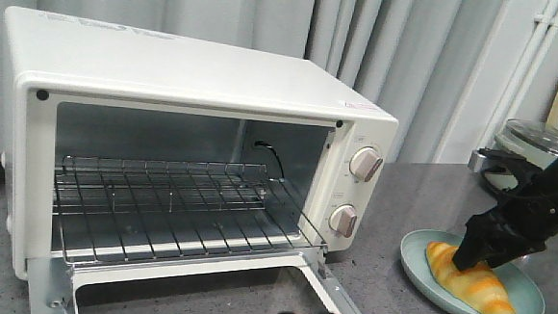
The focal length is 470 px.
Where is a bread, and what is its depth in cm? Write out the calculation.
Pixel: (475, 284)
Opposite edges: (426, 250), (514, 309)
Size in the image = √((514 − 426)² + (309 − 250)²) = 106 px
Actual size ≈ 13.6 cm
Depth = focal length × actual size ÷ size in the image = 470 × 13.6 ÷ 106 = 60.3 cm
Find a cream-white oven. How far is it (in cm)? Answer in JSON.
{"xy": [165, 156], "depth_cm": 62.0}
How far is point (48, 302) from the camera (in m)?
0.374
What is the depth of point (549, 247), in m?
0.851
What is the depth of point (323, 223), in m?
0.538
